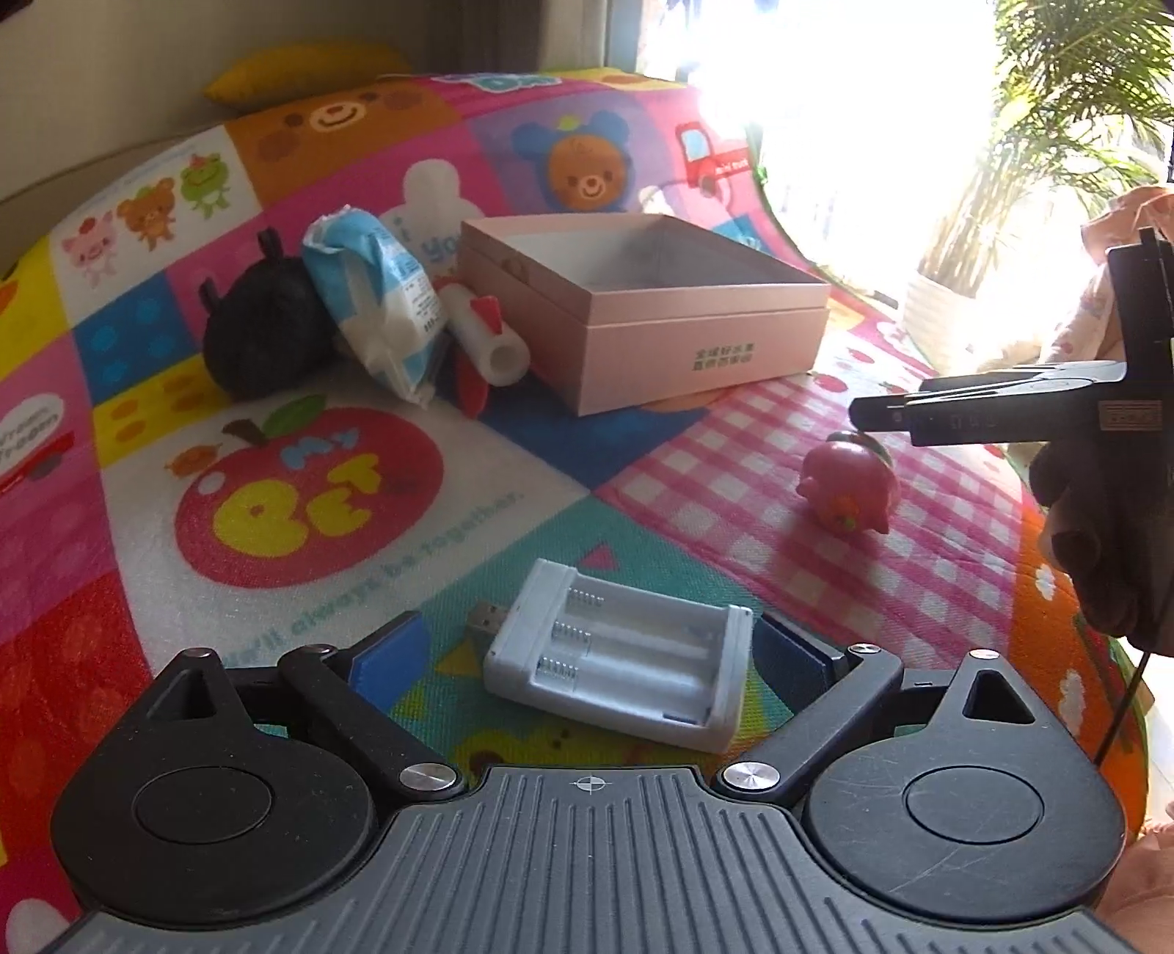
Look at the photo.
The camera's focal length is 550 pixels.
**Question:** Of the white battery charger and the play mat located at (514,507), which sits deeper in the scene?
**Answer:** The play mat.

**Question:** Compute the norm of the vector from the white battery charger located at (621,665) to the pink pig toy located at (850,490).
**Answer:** 5.0 inches.

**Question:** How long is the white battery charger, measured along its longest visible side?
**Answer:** 3.0 inches.

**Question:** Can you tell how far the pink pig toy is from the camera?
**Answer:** 8.6 inches.

